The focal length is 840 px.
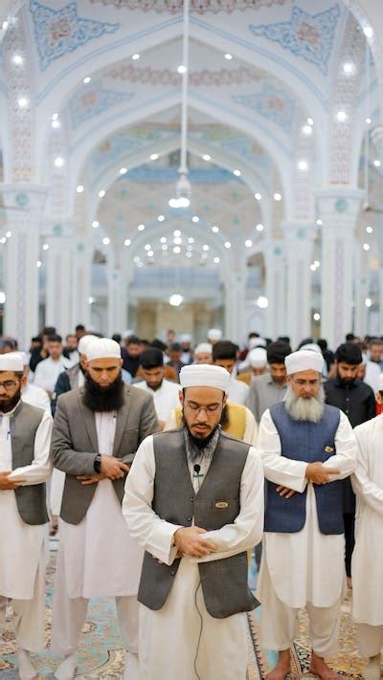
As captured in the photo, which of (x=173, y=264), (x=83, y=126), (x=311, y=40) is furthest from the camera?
(x=173, y=264)

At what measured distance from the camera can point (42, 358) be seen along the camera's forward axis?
7.34m

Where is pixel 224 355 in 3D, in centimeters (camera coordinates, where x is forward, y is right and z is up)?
(396, 16, -7)

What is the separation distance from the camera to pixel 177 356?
7039 mm

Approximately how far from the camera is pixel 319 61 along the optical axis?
9797 millimetres

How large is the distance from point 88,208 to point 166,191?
176 inches

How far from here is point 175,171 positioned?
19047mm

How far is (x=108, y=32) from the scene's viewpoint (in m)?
9.83

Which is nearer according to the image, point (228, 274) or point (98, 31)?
point (98, 31)

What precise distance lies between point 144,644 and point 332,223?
8123 millimetres

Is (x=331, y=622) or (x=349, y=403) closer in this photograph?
(x=331, y=622)

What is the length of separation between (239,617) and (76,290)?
1327 cm

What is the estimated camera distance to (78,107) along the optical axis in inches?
486

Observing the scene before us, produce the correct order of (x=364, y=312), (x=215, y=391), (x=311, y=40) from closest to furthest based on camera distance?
(x=215, y=391) → (x=311, y=40) → (x=364, y=312)

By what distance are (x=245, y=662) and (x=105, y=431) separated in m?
1.03

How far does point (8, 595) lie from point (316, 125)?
8.22 metres

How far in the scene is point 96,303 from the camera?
92.7ft

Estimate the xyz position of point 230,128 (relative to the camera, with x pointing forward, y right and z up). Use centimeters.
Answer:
(1495, 69, 376)

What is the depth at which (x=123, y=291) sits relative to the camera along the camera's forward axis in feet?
72.9

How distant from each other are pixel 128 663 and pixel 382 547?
0.98 m

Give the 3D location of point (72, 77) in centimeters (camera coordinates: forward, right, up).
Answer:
(993, -141, 310)

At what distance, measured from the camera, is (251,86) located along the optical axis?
40.1ft

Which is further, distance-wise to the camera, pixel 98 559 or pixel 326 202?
pixel 326 202
